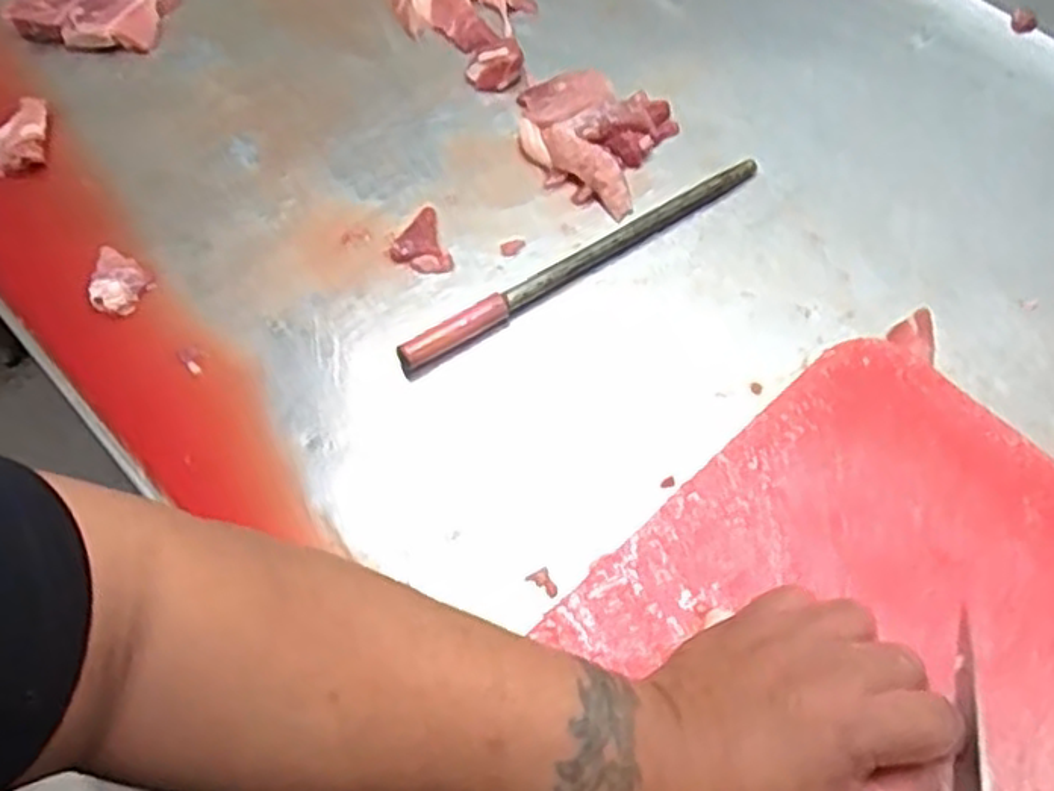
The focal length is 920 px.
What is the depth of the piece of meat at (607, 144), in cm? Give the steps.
Opposite edges: (520, 94), (641, 164)
Real size: about 9.6 cm
Size in pixels = sqrt((641 - 520)^2 + (164 - 94)^2) = 140 px
Depth = focal length * real size / size in pixels = 920 * 9.6 / 140 = 63.1 cm
